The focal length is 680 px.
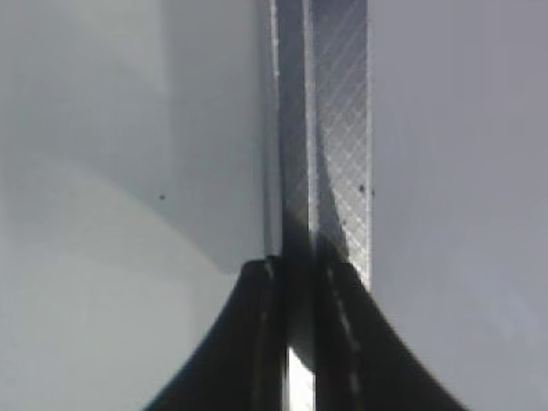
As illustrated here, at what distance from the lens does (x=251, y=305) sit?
10.0 cm

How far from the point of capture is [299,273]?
0.380ft

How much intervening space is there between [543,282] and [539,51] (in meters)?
0.047

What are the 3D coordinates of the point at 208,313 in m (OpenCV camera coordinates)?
(-0.013, 0.021, 0.140)

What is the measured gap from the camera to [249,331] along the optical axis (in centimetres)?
9.3

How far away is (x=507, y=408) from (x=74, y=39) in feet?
0.376

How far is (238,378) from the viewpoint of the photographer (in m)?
0.083

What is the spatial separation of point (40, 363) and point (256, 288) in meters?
0.060

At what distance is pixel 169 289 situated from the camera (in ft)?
0.452

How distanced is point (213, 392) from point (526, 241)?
0.079 m

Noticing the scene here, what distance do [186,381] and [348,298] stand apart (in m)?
0.030

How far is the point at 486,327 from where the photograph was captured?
0.462 feet

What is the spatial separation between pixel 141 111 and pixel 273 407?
0.212 feet

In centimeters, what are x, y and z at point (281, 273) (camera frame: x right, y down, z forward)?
(0.1, 1.1, 11.3)

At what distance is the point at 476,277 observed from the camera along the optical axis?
13.6cm

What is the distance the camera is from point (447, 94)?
0.121 m

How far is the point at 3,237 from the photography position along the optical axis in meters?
0.130

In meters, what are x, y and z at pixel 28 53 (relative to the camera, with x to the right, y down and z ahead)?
(-0.042, -0.026, 0.117)
